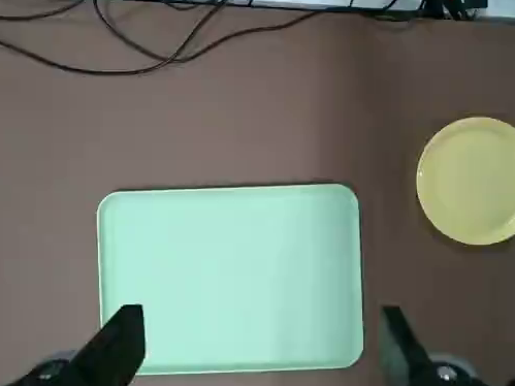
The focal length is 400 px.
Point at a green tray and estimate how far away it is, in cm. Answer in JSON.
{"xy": [231, 278], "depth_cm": 59.1}
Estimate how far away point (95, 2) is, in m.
0.595
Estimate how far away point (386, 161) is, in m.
0.597
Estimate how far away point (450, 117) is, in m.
0.598
